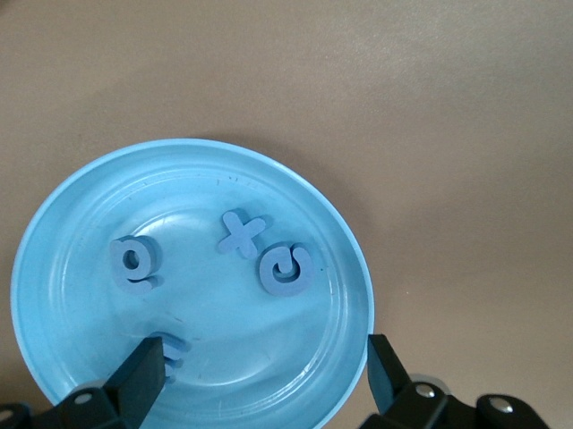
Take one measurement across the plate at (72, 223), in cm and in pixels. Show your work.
Real size ≈ 19.3 cm
Edges: (11, 284), (371, 284)
Size in the image = 371 − 11 = 360 px
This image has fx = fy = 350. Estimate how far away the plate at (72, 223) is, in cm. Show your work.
Depth = focal length × real size ÷ size in the image = 350 × 19.3 ÷ 360 = 18.8 cm
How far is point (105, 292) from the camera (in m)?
0.21
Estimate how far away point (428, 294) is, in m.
0.22
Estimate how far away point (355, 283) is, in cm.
19.4
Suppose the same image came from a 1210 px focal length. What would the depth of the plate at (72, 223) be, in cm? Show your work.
Depth = focal length × real size ÷ size in the image = 1210 × 19.3 ÷ 360 = 64.9 cm
